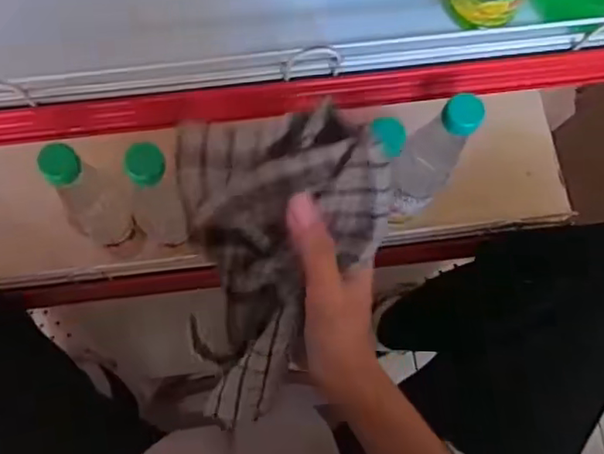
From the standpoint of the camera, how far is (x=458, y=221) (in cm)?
76.2

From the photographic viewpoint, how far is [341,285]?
12.40 inches

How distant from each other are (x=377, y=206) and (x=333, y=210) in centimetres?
2.5

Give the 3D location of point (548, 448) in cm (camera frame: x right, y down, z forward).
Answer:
(23.9, 21.6, 62.0)

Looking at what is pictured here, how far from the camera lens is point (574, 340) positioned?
620 millimetres

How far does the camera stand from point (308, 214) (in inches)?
11.74

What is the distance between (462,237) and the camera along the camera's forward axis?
2.444 ft

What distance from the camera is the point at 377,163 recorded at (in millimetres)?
317

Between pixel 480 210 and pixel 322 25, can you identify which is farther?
pixel 480 210

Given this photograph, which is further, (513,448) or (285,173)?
(513,448)

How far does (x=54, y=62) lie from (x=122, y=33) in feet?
0.22

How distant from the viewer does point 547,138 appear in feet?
2.47

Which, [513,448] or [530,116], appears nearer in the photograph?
[513,448]

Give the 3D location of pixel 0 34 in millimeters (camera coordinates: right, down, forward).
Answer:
(-256, -164, 494)

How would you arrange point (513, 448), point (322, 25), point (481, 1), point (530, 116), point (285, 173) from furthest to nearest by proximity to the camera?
point (530, 116) → point (513, 448) → point (322, 25) → point (481, 1) → point (285, 173)

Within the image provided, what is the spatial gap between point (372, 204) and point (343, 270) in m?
0.04

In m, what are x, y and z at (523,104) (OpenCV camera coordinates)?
(0.265, -0.148, 0.747)

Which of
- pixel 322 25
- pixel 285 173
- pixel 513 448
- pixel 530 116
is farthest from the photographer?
pixel 530 116

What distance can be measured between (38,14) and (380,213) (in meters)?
0.38

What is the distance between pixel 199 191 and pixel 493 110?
1.787 ft

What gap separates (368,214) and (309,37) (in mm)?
309

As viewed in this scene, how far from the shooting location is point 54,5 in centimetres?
51.5

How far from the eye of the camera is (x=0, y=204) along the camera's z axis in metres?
0.71
